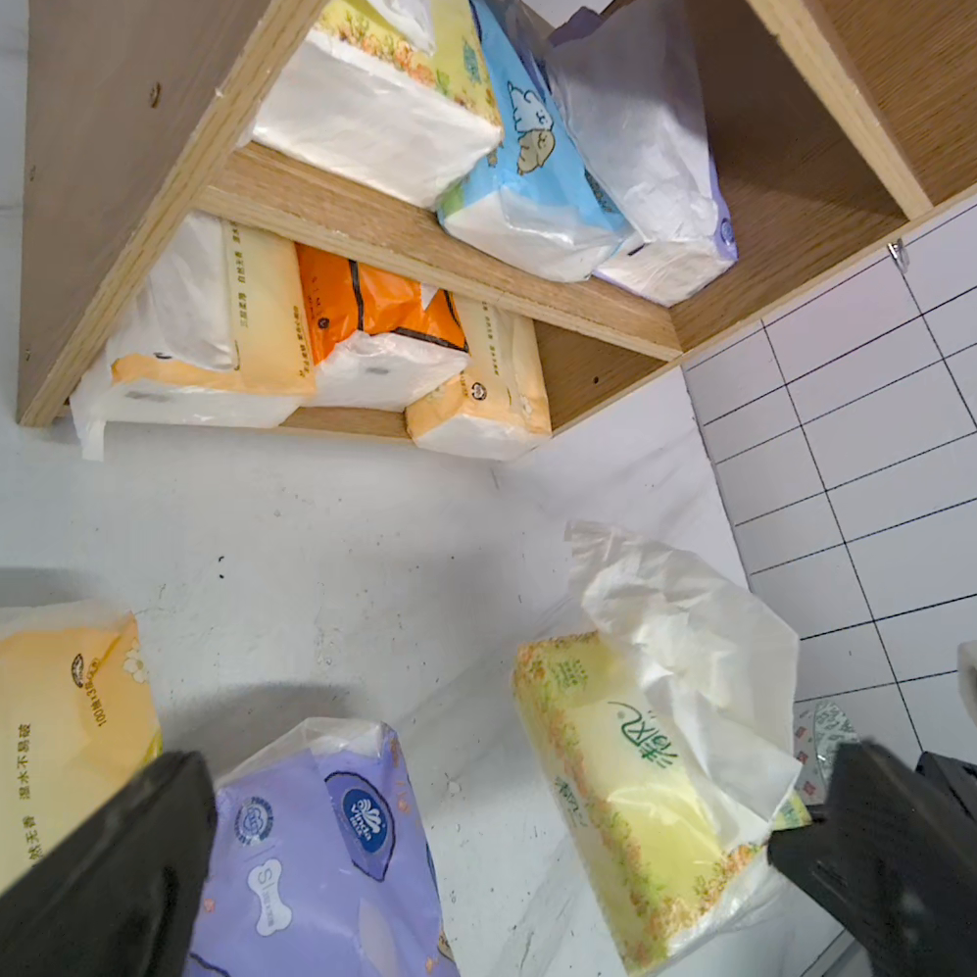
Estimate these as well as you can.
<question>How much should the hand move in the plane at right angles to the fingers to point right at the purple pack in centimetres? No need to be exact.</question>
<answer>7cm left, then 19cm down</answer>
<question>Tell me the along-axis distance from the gripper's tips to the purple pack. (in centimetres) No need to be exact.</question>
<answer>approximately 8cm</answer>
